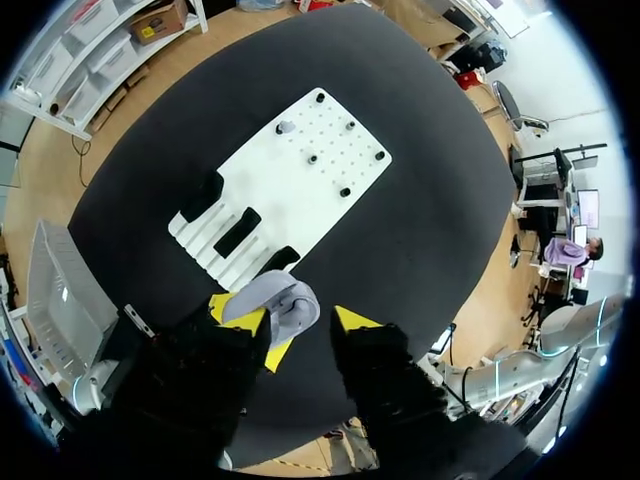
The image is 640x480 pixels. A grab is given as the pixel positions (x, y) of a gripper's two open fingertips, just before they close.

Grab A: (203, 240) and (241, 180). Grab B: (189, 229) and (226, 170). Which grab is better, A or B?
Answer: B

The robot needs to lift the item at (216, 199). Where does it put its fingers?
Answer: [[194, 186], [219, 212]]

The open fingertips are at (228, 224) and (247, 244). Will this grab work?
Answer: Yes

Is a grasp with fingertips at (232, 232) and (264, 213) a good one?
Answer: No

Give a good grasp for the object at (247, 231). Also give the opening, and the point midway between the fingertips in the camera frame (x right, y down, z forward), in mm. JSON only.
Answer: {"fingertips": [[227, 220], [251, 245]], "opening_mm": 42, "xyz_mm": [-82, -1, 245]}

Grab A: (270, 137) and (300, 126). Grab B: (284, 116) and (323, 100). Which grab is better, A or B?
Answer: A

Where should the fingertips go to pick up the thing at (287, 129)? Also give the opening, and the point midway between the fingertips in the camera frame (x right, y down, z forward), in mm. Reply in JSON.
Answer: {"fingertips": [[265, 143], [303, 122]], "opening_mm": 59, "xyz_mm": [-29, -131, 250]}

